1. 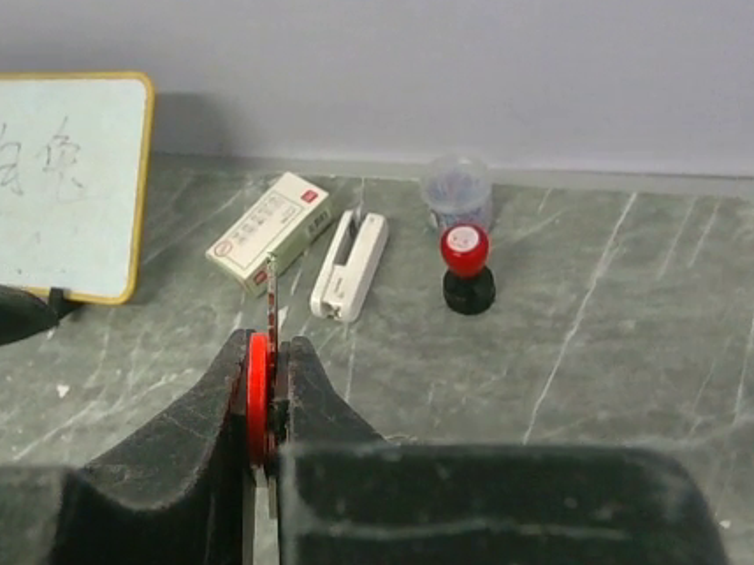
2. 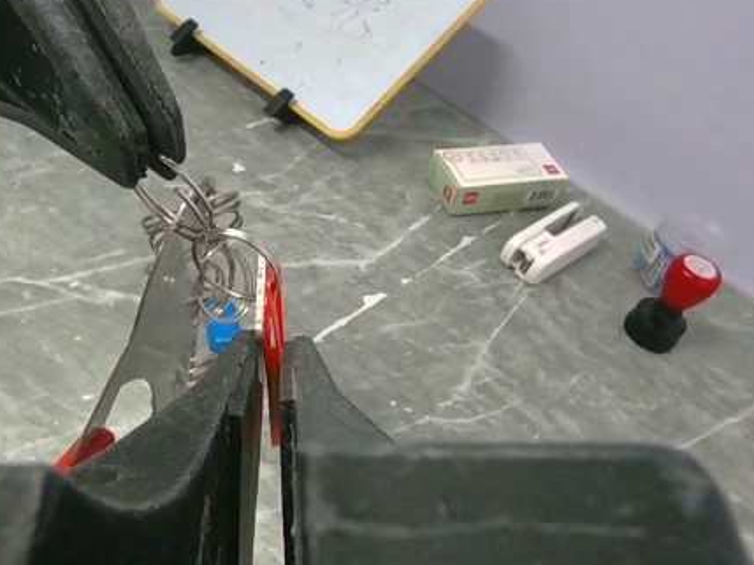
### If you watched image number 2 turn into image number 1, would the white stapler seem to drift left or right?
left

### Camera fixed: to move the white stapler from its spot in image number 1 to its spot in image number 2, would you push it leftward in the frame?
no

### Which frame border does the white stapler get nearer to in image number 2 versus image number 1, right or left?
right

